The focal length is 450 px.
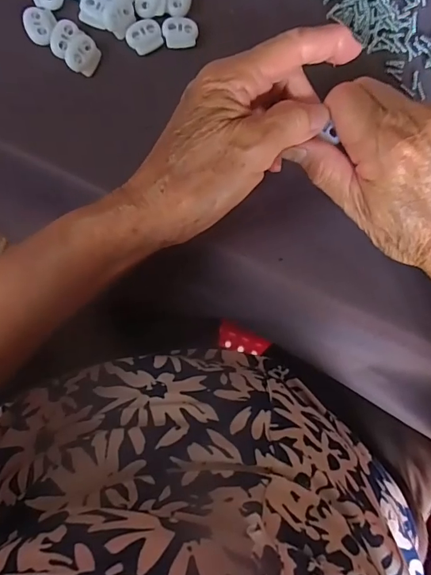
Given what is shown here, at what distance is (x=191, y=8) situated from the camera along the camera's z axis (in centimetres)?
28.1

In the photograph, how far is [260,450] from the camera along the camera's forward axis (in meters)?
0.262

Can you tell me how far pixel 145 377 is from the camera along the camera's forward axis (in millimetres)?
302

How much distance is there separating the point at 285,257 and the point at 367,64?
141 millimetres

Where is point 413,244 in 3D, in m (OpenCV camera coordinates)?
(0.107, -0.023, 0.247)

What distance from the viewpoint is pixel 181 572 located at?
0.183m

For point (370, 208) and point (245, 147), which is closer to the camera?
point (245, 147)

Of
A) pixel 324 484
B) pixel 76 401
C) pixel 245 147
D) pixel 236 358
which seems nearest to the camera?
pixel 245 147

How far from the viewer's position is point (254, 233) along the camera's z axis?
281 millimetres

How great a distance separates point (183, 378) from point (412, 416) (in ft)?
0.628

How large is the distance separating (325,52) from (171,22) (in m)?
0.109

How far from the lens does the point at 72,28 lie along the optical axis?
0.875ft

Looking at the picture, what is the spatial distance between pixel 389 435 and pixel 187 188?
280mm

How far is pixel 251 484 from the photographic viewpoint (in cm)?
24.6

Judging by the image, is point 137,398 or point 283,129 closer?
point 283,129

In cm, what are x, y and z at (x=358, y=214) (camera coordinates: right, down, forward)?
(7.8, -4.0, 24.7)

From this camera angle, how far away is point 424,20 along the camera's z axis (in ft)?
1.001

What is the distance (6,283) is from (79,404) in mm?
113

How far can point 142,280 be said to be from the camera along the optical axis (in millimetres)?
298

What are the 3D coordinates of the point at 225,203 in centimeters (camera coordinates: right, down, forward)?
(0.5, -4.0, 21.5)

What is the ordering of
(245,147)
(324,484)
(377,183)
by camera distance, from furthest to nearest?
1. (324,484)
2. (377,183)
3. (245,147)

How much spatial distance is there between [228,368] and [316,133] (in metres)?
0.168

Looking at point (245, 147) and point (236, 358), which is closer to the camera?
point (245, 147)
